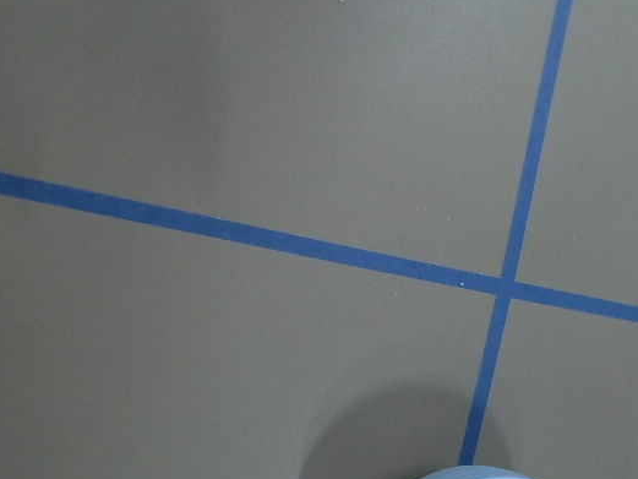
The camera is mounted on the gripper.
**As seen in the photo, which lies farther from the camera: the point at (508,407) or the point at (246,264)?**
point at (508,407)

